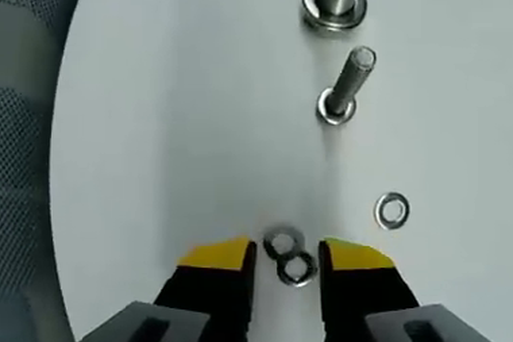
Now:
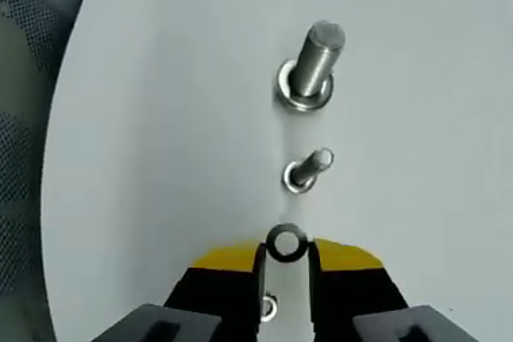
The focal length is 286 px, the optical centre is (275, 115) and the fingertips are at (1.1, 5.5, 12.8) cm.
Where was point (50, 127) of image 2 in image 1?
[59, 91]
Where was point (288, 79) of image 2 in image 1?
out of view
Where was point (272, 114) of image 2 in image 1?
[299, 39]
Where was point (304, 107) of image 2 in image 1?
[336, 26]
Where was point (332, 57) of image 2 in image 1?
out of view
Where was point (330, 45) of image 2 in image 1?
out of view
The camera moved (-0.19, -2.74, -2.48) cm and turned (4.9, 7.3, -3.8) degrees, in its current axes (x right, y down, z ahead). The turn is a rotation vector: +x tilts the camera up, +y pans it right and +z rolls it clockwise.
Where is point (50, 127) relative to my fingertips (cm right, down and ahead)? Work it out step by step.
Same point in image 1: (59, 91)
Lens distortion: too large to triangulate
Depth ≈ 16.4 cm
Right of the camera ≈ -16.8 cm
Down from the camera ≈ 0.9 cm
Offset = (right, down, depth) - fingertips = (-16.8, 0.9, 16.4) - (1.1, 5.5, 12.8) = (-17.9, -4.6, 3.6) cm
Between the fingers? no
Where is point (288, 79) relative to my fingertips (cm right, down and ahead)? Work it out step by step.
Same point in image 1: out of view, so can't triangulate
Depth ≈ 18.1 cm
Right of the camera = (x - centre x) * depth / focal length = (288 - 275) * 18.1 / 286 = 0.8 cm
Down from the camera = (y - centre y) * depth / focal length = (79 - 115) * 18.1 / 286 = -2.3 cm
Offset = (right, down, depth) - fingertips = (0.8, -2.3, 18.1) - (1.1, 5.5, 12.8) = (-0.3, -7.8, 5.3) cm
Between the fingers? no
